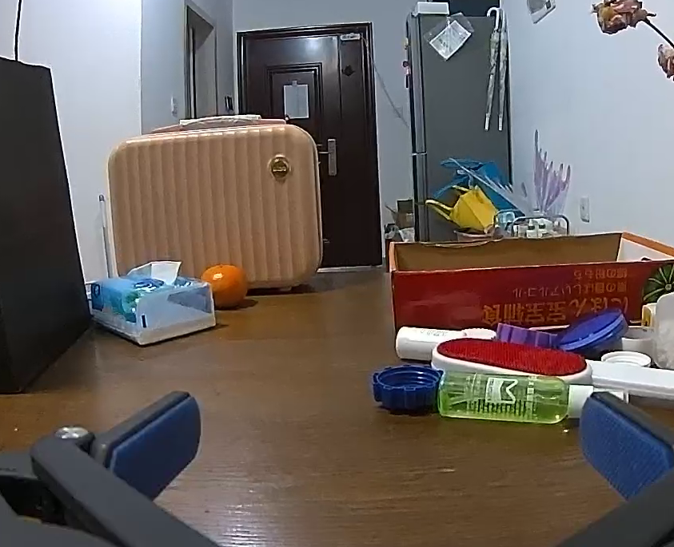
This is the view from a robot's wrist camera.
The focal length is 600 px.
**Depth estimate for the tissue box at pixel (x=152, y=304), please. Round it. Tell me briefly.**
About 62 cm from the camera.

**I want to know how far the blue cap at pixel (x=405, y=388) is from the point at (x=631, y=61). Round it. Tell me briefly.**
Roughly 164 cm in a straight line.

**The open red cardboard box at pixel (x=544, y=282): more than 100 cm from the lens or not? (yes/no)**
No.

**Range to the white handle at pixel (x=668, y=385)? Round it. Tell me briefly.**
Estimated at 36 cm.

